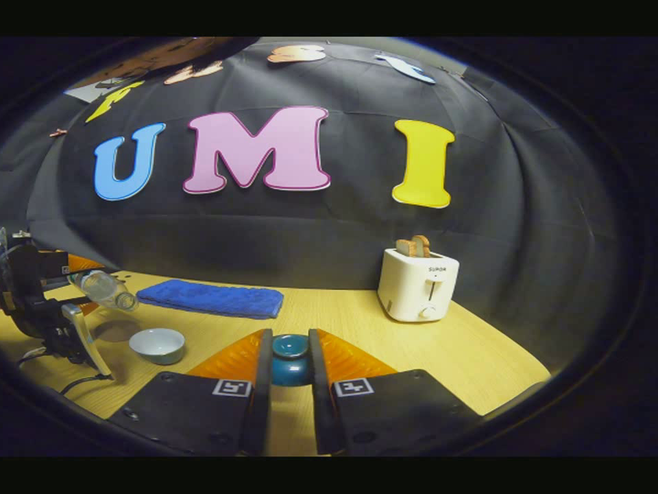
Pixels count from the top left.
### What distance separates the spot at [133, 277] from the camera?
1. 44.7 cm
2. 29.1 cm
1.

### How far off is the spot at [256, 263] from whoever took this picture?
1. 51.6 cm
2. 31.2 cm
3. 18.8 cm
1.

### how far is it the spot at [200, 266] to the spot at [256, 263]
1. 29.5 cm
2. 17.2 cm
2.

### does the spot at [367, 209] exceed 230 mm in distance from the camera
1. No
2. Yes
2.

